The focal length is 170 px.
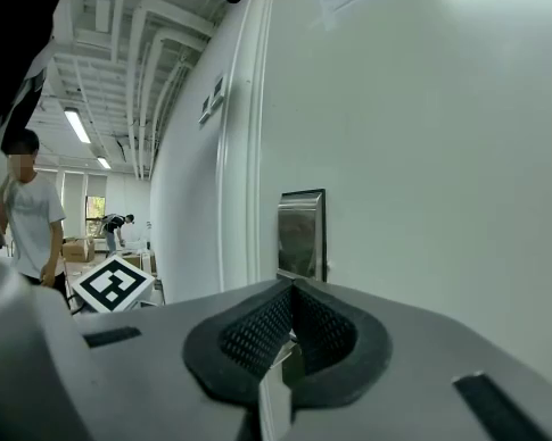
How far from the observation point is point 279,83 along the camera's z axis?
23.4 cm

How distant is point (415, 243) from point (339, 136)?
13.0 cm

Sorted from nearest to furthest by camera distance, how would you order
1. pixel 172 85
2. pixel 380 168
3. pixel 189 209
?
pixel 380 168 < pixel 189 209 < pixel 172 85

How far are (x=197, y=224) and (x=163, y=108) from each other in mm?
2154

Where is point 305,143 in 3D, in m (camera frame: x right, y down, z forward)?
(0.037, -0.097, 0.200)

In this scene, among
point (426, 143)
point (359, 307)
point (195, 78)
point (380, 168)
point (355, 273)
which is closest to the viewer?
point (359, 307)

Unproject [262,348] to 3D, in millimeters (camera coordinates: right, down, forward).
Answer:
(-8, 68, 83)

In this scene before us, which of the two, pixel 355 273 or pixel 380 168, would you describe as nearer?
pixel 380 168

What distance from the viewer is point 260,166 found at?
0.275 metres

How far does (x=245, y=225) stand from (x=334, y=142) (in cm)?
19.6

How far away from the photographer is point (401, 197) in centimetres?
12.3

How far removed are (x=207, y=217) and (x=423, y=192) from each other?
0.476m

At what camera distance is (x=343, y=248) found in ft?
0.555

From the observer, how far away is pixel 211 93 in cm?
48.4

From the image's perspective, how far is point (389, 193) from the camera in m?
0.130

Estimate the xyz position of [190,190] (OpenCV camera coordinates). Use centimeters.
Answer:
(-33.2, -10.9, 63.0)

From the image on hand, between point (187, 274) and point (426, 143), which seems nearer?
point (426, 143)

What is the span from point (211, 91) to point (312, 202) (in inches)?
25.01

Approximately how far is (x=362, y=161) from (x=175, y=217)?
39.29 inches

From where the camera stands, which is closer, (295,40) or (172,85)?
(295,40)

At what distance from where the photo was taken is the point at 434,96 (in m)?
0.086

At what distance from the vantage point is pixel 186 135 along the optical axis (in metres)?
0.783

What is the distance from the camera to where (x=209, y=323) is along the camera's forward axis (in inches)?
2.62
